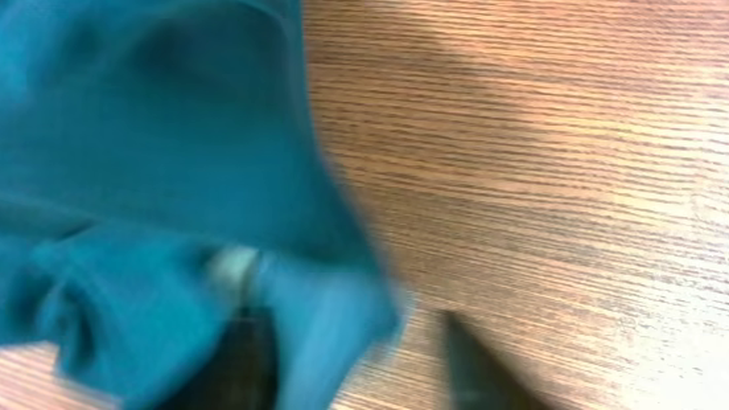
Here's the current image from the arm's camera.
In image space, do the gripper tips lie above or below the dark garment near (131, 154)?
Below

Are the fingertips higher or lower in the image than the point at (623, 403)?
Higher

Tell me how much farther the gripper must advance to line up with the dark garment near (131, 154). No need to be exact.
Approx. 10 cm

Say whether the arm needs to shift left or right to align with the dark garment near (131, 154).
Left

